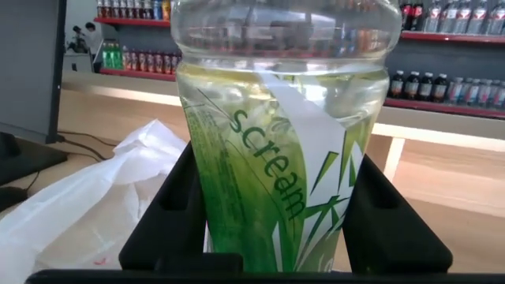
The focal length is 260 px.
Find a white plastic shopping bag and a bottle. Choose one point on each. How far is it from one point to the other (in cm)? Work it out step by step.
White plastic shopping bag: pixel (65, 231), depth ≈ 33.4 cm
Bottle: pixel (427, 81), depth ≈ 161.5 cm
Offset in the image plane ≈ 145.0 cm
Depth offset = 161.5 - 33.4 = 128.1 cm
Total distance = sqrt(offset in the image plane^2 + depth offset^2) = sqrt(145.0^2 + 128.1^2) = 193.5 cm
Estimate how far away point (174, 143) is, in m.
0.38
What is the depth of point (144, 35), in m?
2.01
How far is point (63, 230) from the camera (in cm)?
32.2
